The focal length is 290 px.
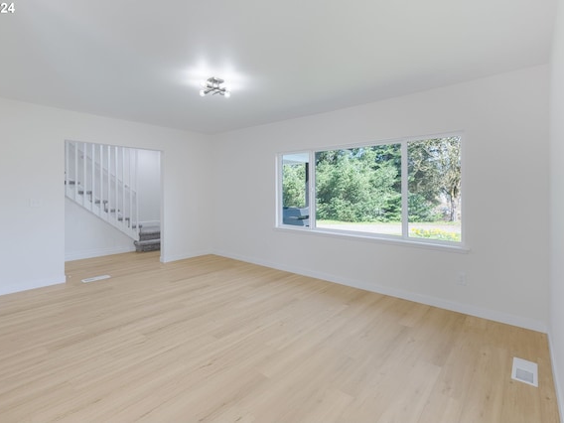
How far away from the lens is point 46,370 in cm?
223

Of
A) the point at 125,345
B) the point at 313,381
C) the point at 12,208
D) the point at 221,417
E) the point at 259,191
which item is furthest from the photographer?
the point at 259,191

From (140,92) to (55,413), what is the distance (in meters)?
3.23

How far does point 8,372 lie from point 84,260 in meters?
4.02

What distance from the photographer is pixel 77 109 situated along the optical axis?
433cm

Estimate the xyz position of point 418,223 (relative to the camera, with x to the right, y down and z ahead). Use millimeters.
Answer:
(1730, 157, 3625)

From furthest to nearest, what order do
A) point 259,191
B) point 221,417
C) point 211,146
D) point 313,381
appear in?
point 211,146
point 259,191
point 313,381
point 221,417

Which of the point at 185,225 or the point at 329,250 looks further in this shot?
the point at 185,225

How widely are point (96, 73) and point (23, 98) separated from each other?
1.68 metres

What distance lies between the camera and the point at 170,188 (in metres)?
5.66

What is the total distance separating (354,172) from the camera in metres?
4.25

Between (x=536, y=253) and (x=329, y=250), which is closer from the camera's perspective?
(x=536, y=253)

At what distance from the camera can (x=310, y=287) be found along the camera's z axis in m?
4.10

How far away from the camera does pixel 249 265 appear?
533 cm

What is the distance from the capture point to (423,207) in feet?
11.7

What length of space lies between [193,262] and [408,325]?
13.1ft

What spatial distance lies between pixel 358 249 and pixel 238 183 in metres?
2.80

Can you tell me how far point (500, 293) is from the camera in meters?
2.95

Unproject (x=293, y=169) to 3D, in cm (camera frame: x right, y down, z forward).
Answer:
(21, -73, 503)

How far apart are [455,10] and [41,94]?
453 centimetres

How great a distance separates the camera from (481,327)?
2856 mm

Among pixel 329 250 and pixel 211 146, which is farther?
pixel 211 146

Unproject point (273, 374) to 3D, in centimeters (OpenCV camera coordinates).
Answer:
(-6, 122, 217)
